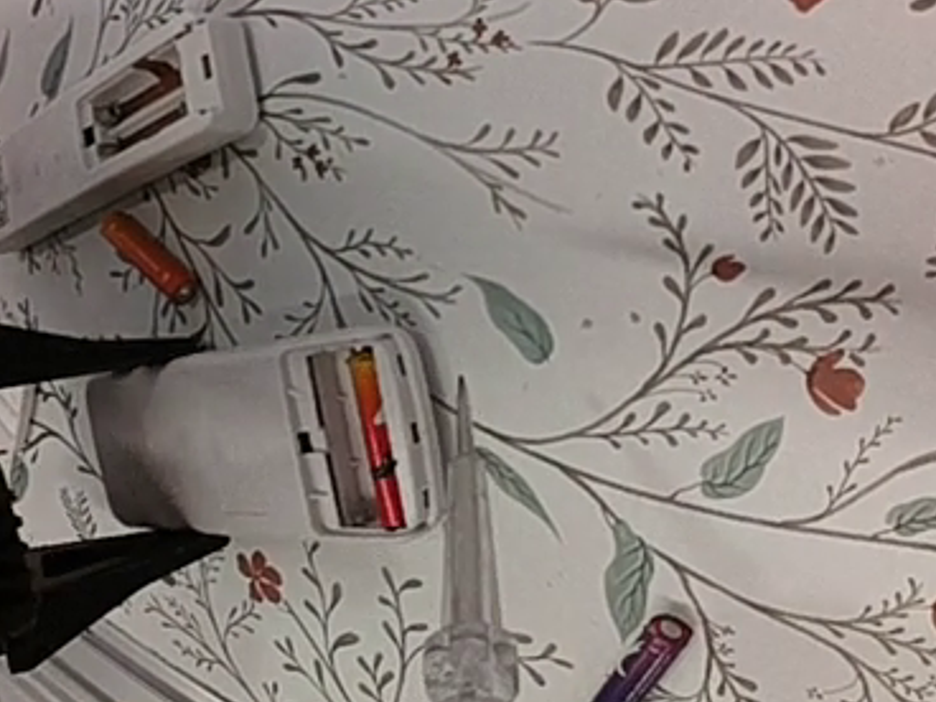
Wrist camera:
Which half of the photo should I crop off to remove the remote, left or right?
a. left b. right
a
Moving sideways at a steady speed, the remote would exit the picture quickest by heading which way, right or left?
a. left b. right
a
